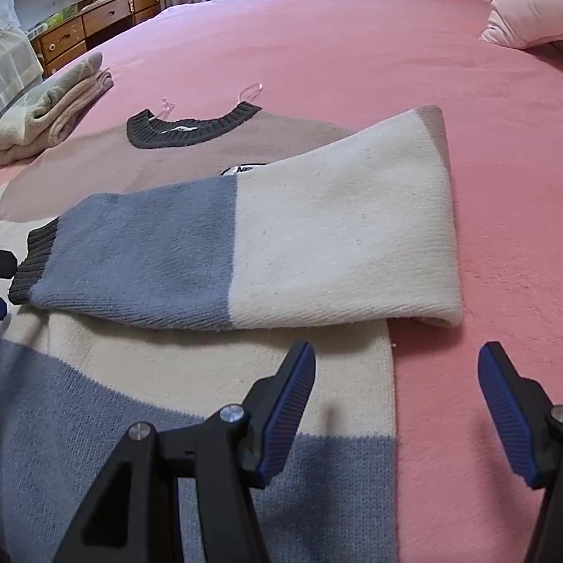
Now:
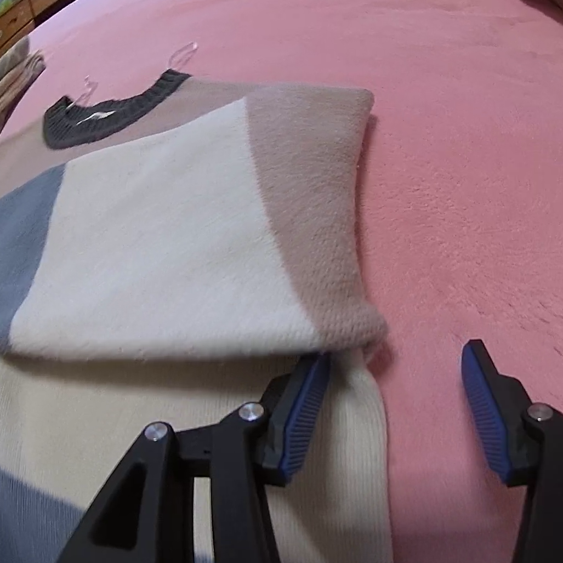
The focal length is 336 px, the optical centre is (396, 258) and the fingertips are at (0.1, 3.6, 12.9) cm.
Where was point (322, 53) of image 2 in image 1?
[364, 101]
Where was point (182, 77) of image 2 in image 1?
[255, 109]
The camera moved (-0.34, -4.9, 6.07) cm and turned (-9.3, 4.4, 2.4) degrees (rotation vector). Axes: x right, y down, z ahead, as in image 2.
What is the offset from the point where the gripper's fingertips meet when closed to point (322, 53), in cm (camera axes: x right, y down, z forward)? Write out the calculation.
Same point in image 1: (364, 101)
Lens distortion: too large to triangulate
Estimated depth ~ 24.8 cm
Right of the camera ~ -6.5 cm
Down from the camera ~ -17.9 cm
Offset = (right, down, depth) - fingertips = (-6.5, -17.9, 24.8) - (0.1, 3.6, 12.9) = (-6.6, -21.5, 11.9) cm
Is that point where the fingertips would close? no
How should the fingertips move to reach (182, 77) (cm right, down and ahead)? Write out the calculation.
Same point in image 1: (255, 109)
Lens distortion: too large to triangulate
Estimated depth ~ 19.9 cm
Right of the camera ~ -17.1 cm
Down from the camera ~ -14.5 cm
Offset = (right, down, depth) - fingertips = (-17.1, -14.5, 19.9) - (0.1, 3.6, 12.9) = (-17.2, -18.1, 7.0) cm
Is that point where the fingertips would close? no
